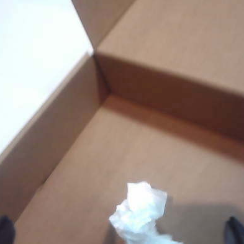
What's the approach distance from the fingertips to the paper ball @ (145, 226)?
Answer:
Around 6.2 cm to go.
